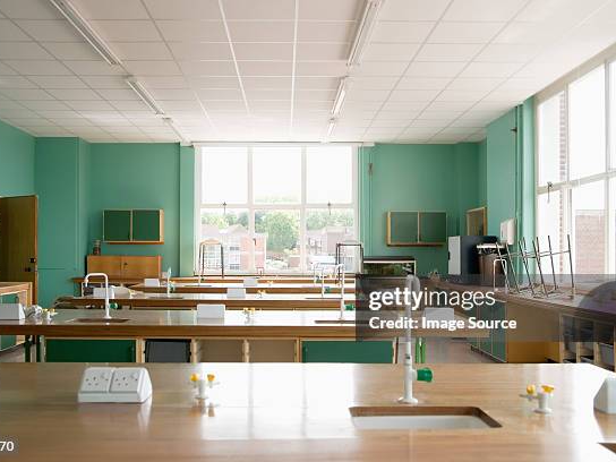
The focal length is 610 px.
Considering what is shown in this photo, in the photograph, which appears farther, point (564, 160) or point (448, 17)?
point (564, 160)

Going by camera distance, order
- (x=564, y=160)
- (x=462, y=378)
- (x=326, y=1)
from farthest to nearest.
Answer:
(x=564, y=160) → (x=326, y=1) → (x=462, y=378)

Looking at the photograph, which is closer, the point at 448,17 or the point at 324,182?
the point at 448,17

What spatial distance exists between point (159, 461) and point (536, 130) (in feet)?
25.7

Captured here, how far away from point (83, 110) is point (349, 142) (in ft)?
16.3

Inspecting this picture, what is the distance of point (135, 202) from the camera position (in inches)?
456

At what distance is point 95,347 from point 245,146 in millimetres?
7724

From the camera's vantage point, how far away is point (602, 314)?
5.43 metres

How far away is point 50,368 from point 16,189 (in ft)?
27.5

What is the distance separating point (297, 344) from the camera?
4.42 meters

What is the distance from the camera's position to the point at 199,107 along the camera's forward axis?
342 inches

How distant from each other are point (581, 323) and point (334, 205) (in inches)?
258

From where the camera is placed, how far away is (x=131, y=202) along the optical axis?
1159 cm

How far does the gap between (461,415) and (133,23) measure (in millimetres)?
4655

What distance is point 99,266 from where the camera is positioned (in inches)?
438

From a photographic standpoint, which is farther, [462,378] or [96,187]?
[96,187]

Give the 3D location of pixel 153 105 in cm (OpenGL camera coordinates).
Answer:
(-217, 176, -847)

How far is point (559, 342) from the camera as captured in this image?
6.25 meters

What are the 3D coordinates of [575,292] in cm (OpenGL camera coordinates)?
(289, -67, -663)

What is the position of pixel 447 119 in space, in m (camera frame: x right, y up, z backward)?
(2.18, 1.74, -9.52)

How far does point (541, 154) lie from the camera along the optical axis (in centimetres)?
827

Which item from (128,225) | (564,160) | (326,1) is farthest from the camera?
(128,225)

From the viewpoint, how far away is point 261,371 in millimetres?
2755
